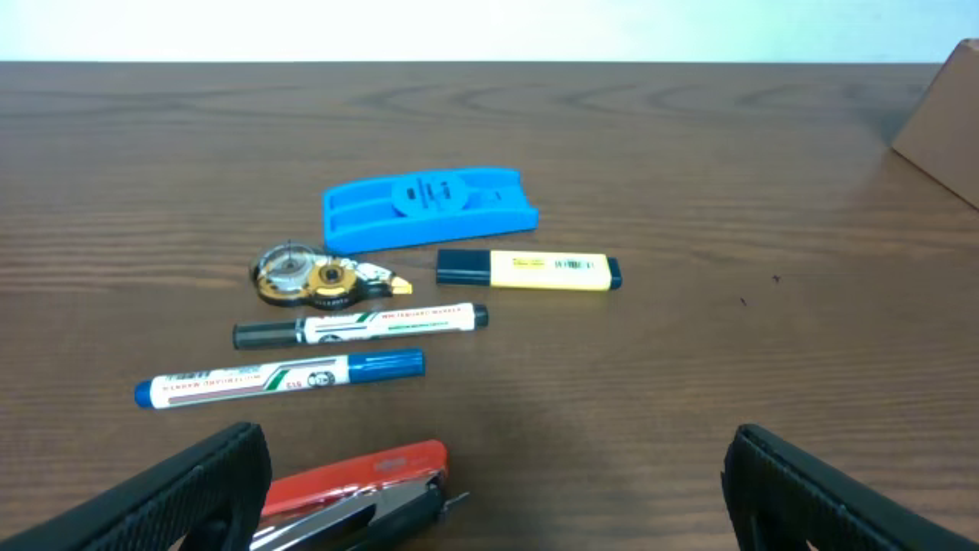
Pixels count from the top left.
Query: How far must the jaws travel forward to reach the level of the gold-geared tape dispenser? A rough figure will do.
Result: 20 centimetres
Query: Side offset from my fingertips to the gold-geared tape dispenser? A rough figure will do.
Result: Left: 12 centimetres
